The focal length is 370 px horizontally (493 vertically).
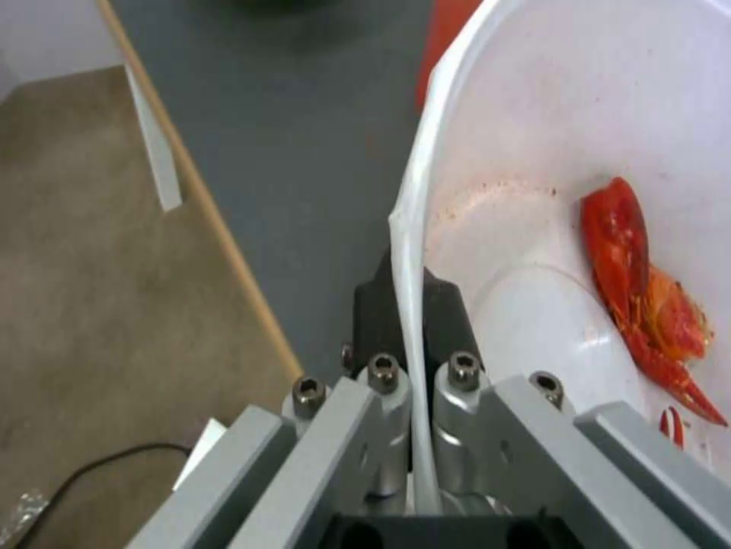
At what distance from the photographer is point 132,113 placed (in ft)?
3.43

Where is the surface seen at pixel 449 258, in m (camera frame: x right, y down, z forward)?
(0.042, -0.007, 0.186)

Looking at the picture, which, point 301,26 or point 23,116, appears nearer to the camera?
point 301,26

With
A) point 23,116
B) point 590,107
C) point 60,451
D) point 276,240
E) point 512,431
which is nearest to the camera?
point 512,431

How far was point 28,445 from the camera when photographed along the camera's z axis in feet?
2.44

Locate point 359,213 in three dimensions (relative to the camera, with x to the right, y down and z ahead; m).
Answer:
(-0.006, -0.035, 0.276)

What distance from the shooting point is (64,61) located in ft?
3.37

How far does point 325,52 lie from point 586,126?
0.22m

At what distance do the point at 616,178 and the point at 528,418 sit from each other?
6.95 inches

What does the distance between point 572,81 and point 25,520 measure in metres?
1.01

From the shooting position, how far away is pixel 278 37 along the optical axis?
0.32 m

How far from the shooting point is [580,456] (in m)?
0.07

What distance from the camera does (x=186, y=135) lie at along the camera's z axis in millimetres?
273

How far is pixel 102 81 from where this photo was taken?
1.05m

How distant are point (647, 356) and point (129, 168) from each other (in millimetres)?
1131

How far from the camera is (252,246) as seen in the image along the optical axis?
0.25m

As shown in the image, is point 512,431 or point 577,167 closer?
point 512,431

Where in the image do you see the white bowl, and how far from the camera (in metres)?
(547,153), 0.197 metres
